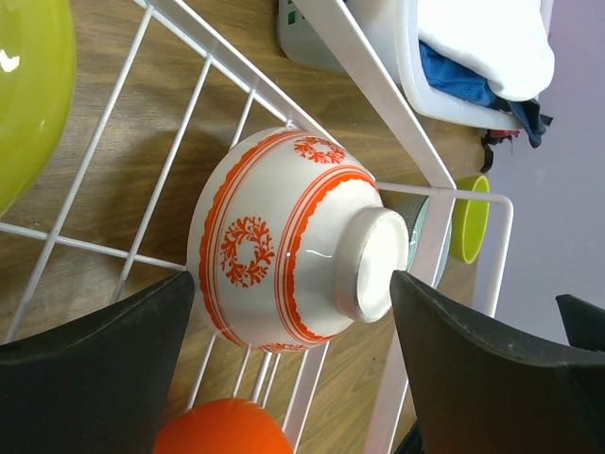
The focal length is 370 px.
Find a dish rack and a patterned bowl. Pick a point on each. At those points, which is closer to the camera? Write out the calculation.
Dish rack: at (331, 19), depth ≈ 10.9 cm
Patterned bowl: at (297, 248), depth ≈ 13.4 cm
Comparison: 10.9 < 13.4
Answer: dish rack
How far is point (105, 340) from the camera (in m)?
0.086
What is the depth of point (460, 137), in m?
0.547
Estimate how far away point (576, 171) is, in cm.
66.6
